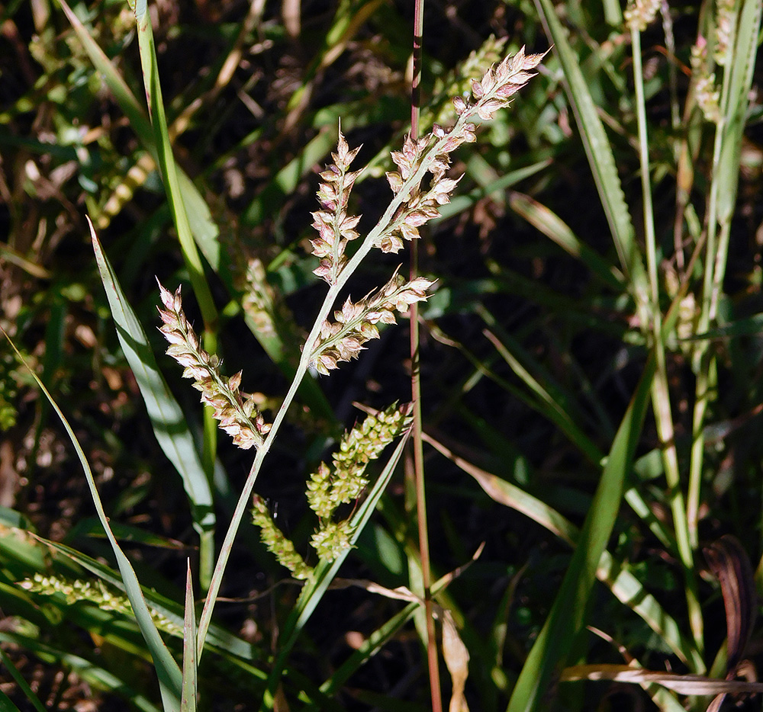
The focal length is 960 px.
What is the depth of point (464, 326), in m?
0.237
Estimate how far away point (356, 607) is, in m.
0.222
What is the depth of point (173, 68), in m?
0.247
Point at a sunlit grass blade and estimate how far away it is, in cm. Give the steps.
Location: (160, 407)
Opposite edges: (90, 227), (209, 572)
Span in the image = sqrt((209 - 90)^2 + (572 - 227)^2) = 365 px
True span ≈ 6.0 cm
Distance from the camera = focal length * true span / span in the image = 960 * 6.0 / 365 = 15.8 cm
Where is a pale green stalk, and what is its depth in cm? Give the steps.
Location: (658, 357)
Opposite edges: (631, 28), (700, 650)
Span in the image = sqrt((700 - 631)^2 + (650 - 28)^2) = 626 px
True span ≈ 12.1 cm
Distance from the camera = focal length * true span / span in the image = 960 * 12.1 / 626 = 18.6 cm
